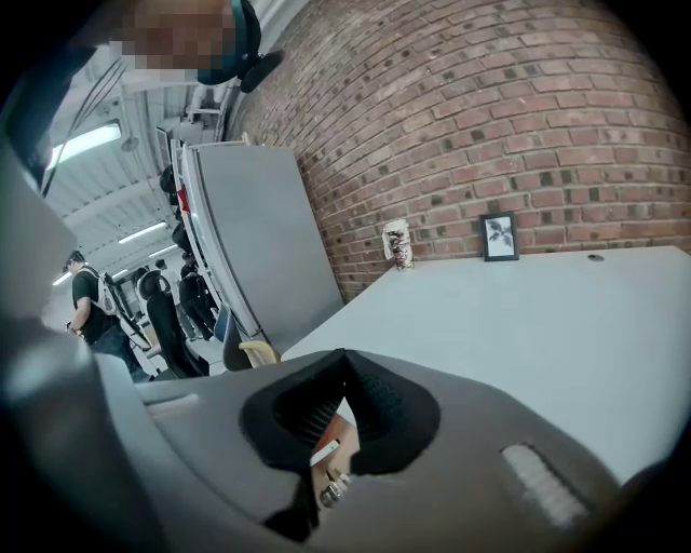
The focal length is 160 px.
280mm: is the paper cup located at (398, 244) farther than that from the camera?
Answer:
yes
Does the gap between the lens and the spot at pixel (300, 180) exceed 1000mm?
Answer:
no
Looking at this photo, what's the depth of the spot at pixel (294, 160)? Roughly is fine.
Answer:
756mm
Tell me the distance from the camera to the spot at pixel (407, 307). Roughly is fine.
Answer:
377mm
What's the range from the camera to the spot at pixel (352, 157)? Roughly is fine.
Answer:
634mm
